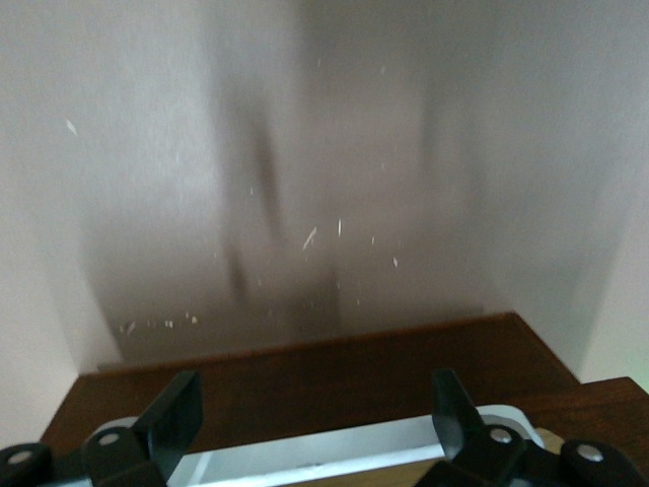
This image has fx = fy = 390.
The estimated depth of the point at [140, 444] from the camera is 10.9 cm.
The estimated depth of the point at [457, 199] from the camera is 26.5 cm.
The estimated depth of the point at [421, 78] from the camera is 22.7 cm.
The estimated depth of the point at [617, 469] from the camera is 9.1 cm.
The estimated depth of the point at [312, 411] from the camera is 24.1 cm.
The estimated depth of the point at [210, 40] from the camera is 20.5 cm.
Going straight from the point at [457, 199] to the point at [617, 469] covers 19.5 cm.
